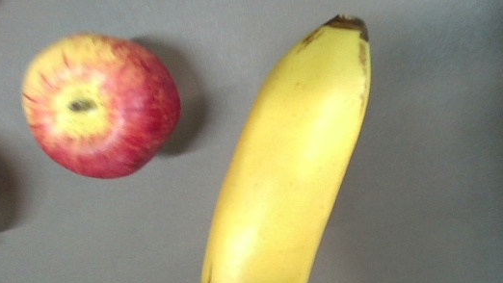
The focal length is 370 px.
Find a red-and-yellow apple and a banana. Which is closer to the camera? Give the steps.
Red-and-yellow apple: pixel (100, 105), depth ≈ 17.7 cm
Banana: pixel (282, 207), depth ≈ 11.1 cm
Compare the depths: 11.1 < 17.7
Closer to the camera: banana
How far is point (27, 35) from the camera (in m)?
0.229
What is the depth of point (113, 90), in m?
0.175
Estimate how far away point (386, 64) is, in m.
0.224
